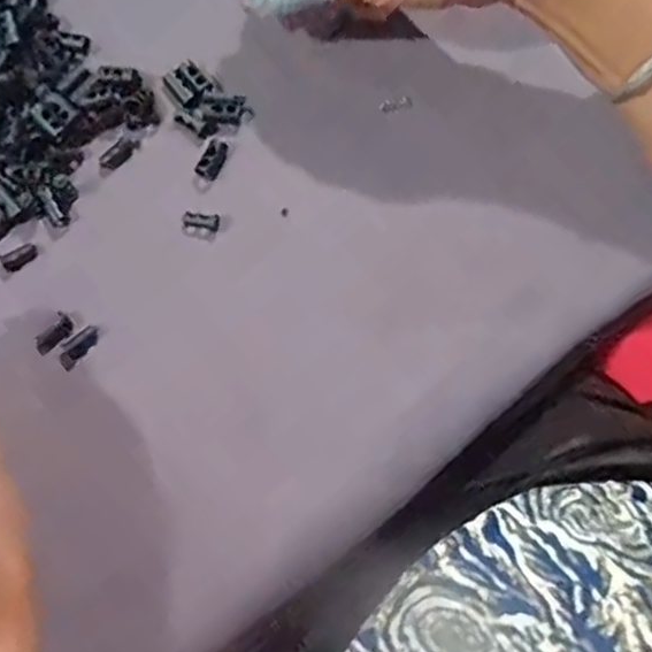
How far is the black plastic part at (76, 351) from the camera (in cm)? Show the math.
Edge pixels: (60, 364), (98, 327)
Physical size ≈ 2.4 cm
Size in pixels = √((98 - 60)² + (364 - 327)²) = 53 px
Focal length ≈ 710 px
Distance = focal length × physical size / size in pixels = 710 × 2.4 / 53 = 32.2 cm
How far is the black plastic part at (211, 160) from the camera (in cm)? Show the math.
Edge pixels: (222, 140), (202, 179)
Physical size ≈ 2.1 cm
Size in pixels = √((222 - 202)² + (179 - 140)²) = 44 px
Distance = focal length × physical size / size in pixels = 710 × 2.1 / 44 = 33.9 cm
